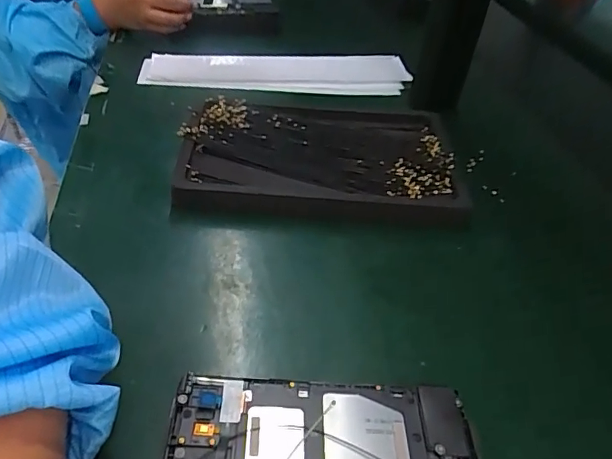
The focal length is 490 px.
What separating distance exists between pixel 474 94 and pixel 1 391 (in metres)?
0.51

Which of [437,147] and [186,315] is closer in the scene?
[186,315]

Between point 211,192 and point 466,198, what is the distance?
0.21m

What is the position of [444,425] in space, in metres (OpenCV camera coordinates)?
(0.072, 0.101, 0.257)

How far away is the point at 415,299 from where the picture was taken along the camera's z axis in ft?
1.17

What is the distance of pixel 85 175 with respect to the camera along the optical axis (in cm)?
42.5

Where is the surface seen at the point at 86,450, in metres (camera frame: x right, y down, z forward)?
(-0.101, 0.101, 0.225)

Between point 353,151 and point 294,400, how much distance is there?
256 millimetres

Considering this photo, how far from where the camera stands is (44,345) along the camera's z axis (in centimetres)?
19.6

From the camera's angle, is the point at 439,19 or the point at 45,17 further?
the point at 45,17

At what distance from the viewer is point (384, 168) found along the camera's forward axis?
0.44 meters

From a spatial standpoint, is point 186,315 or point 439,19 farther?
point 439,19

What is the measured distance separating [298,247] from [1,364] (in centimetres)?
22.8

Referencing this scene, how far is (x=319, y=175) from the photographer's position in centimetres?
43.2

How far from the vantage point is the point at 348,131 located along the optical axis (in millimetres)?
477

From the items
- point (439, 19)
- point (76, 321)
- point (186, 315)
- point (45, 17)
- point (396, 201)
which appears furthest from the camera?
point (45, 17)

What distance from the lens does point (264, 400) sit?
0.850ft

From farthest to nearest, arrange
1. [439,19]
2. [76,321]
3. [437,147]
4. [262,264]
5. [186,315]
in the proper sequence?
[439,19], [437,147], [262,264], [186,315], [76,321]

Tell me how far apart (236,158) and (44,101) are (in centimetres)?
39.2

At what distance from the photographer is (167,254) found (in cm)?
36.6

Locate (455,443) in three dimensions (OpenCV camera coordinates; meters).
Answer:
(0.075, 0.107, 0.249)

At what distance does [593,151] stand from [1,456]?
51.8 cm

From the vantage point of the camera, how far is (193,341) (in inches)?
12.15
